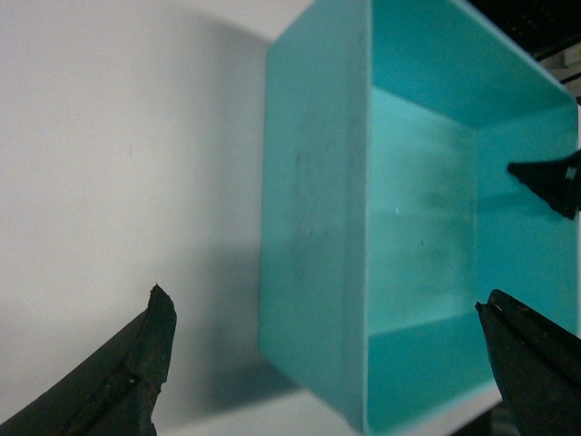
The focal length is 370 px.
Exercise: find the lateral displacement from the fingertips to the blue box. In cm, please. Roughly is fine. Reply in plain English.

For the blue box: 9 centimetres right.

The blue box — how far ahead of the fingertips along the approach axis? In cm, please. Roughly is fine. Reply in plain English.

I'd say 28 centimetres.

